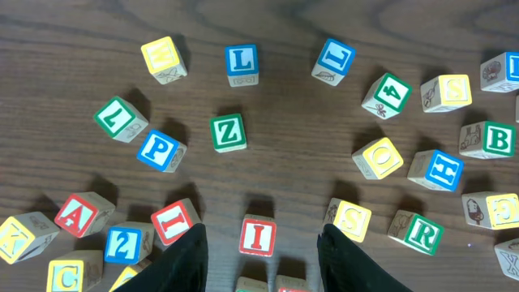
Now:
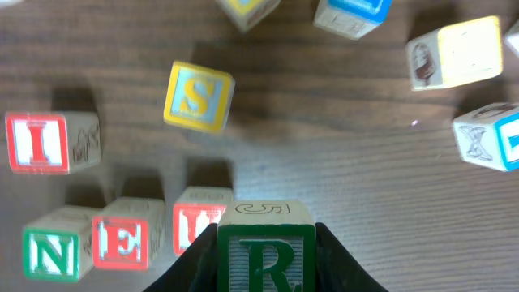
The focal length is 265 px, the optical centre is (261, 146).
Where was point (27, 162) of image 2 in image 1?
[249, 247]
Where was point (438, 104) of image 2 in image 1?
[483, 234]
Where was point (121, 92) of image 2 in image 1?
[290, 206]
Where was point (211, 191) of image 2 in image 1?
hidden
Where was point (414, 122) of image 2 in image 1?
[469, 245]
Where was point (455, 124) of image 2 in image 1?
[496, 249]
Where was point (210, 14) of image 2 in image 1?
[348, 167]
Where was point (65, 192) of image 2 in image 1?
[241, 266]
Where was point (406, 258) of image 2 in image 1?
out of view
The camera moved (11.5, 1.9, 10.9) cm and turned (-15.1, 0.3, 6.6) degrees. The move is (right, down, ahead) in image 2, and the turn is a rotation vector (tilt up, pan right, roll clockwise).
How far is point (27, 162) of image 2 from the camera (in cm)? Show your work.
Same point in image 1: (249, 247)
Lens distortion: small
Without the rotation = (249, 247) rotated by (15.1, -0.3, -6.6) degrees = (255, 174)
Parallax in x = 255 - 27 = 228 px
Pixels from centre = 255 - 261 = -6 px
Depth = (focal length · move right - pixels from centre · move ahead) / parallax = (265 · 11.5 - (-6) · 10.9) / 228 = (3047.5 - (-65.4)) / 228 = 3112.9 / 228 = 13.7 cm
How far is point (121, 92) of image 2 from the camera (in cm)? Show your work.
Same point in image 1: (290, 206)
Lens distortion: small
Without the rotation = (290, 206) rotated by (15.1, -0.3, -6.6) degrees = (291, 132)
Parallax in x = 291 - 121 = 170 px
Pixels from centre = 291 - 261 = 30 px
Depth = (focal length · move right - pixels from centre · move ahead) / parallax = (265 · 11.5 - 30 · 10.9) / 170 = (3047.5 - 327) / 170 = 2720.5 / 170 = 16.0 cm
